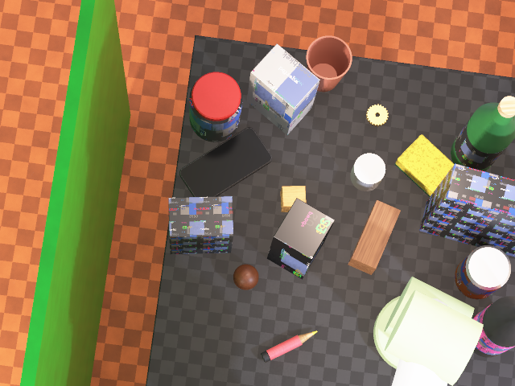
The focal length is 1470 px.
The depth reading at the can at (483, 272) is 7.8 feet.
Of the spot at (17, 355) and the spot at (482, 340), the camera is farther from the spot at (17, 355).
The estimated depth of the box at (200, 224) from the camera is 7.6 feet.
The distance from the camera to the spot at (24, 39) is 10.5 feet.
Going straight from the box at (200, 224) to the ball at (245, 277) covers 0.5 feet.
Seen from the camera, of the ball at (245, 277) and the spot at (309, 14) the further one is the spot at (309, 14).
